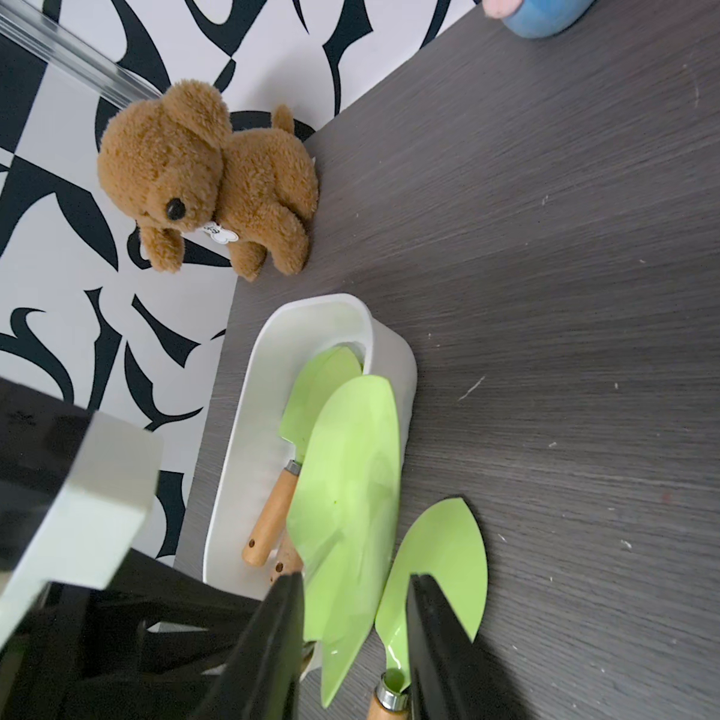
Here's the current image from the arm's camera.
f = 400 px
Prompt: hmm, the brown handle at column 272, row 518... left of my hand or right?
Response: left

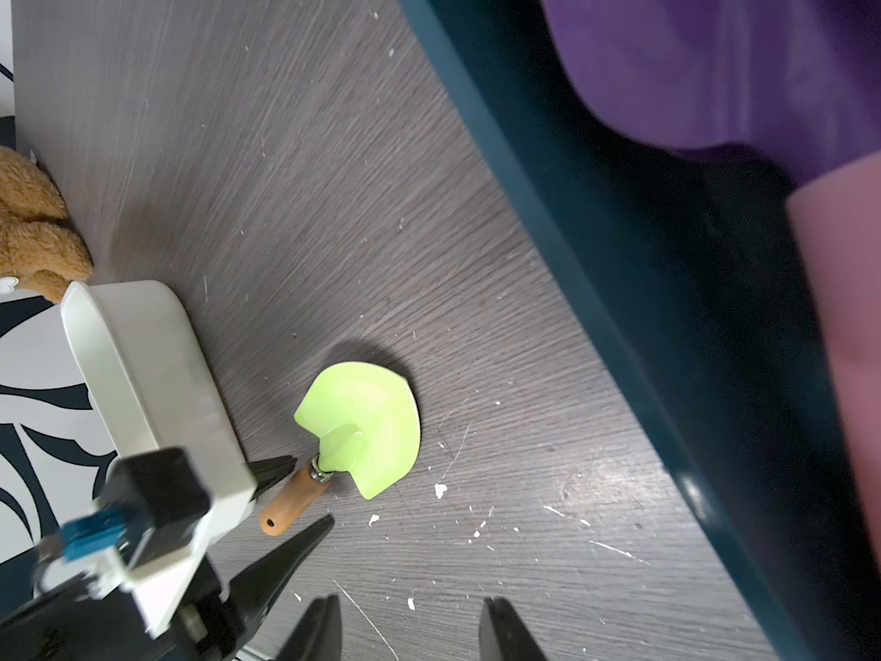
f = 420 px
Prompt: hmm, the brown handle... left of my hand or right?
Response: left

